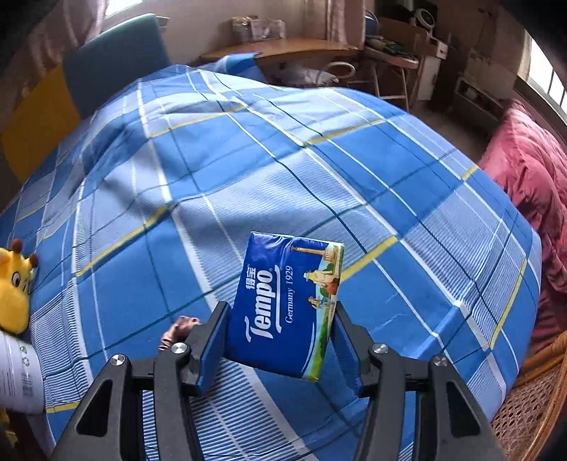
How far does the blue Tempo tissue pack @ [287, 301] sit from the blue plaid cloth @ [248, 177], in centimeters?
17.0 cm

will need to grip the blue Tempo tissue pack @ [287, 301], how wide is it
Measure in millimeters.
49 mm

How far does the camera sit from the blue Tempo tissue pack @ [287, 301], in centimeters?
10.2 cm

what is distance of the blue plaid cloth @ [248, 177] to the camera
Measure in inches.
9.1 in

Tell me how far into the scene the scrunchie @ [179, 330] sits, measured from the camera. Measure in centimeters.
14.9 cm

